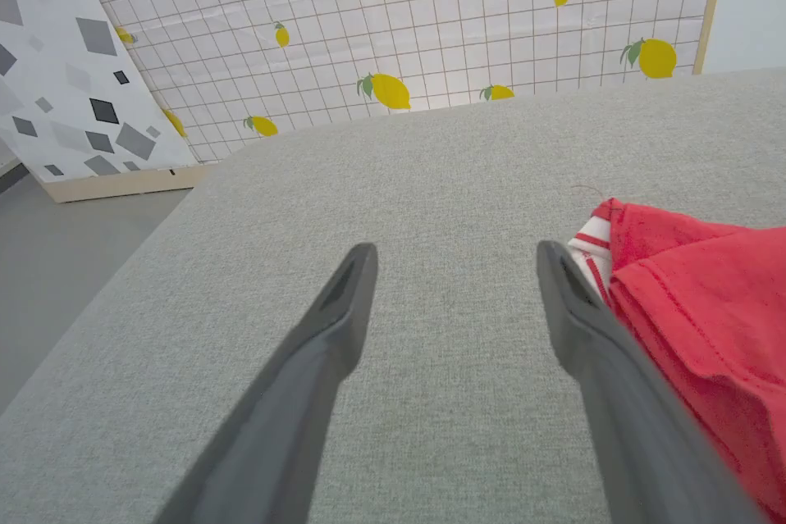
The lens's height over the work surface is 0.176 m.
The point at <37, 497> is 0.000 m above the work surface.
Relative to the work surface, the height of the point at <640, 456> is 0.108 m.
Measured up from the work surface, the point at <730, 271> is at 0.037 m.
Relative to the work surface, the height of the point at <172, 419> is 0.000 m.
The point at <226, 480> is 0.121 m above the work surface.
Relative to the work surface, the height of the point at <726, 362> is 0.038 m.
